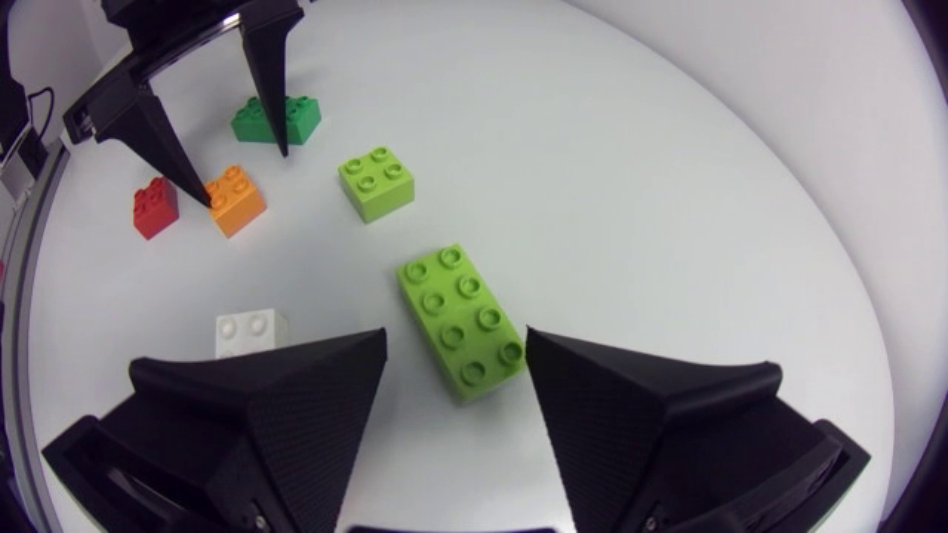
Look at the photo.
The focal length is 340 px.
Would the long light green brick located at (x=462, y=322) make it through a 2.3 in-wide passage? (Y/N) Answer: Y.
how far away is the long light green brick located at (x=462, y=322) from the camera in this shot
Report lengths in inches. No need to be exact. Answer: About 5 in.
